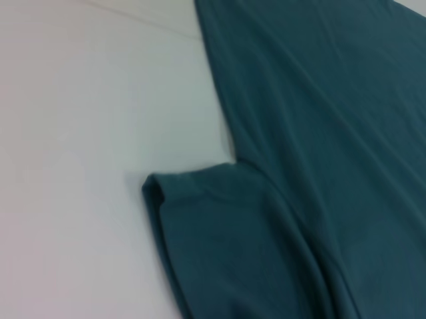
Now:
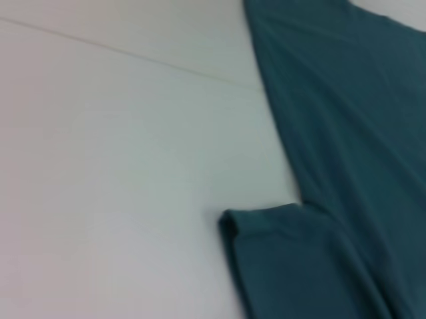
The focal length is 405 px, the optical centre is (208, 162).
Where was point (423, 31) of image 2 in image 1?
out of view
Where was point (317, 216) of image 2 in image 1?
[251, 176]
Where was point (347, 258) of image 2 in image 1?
[281, 219]
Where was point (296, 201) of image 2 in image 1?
[230, 159]
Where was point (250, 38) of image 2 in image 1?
out of view
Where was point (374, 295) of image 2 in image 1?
[306, 255]
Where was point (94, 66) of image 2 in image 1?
out of view
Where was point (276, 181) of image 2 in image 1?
[209, 141]
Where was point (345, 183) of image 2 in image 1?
[281, 140]
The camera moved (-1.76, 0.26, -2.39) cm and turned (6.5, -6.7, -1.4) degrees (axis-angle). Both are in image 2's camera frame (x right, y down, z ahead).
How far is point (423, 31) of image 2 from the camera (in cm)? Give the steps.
Same point in image 1: out of view, so can't triangulate
Depth by eye: about 67.9 cm
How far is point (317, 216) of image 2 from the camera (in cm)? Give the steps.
Same point in image 1: (251, 176)
Lens distortion: small
Corrected for the turn = (251, 176) rotated by (-6.5, 6.7, 1.4) degrees = (300, 225)
Parallax in x = 300 - 317 = -17 px
Pixels from centre = 300 - 208 = 92 px
Depth = (focal length * move right - pixels from centre * move ahead) / parallax = (405 * (-1.76) - 92 * (-2.39)) / (-17) = (-712.8 - (-219.88)) / (-17) = -492.92 / (-17) = 29.0 cm
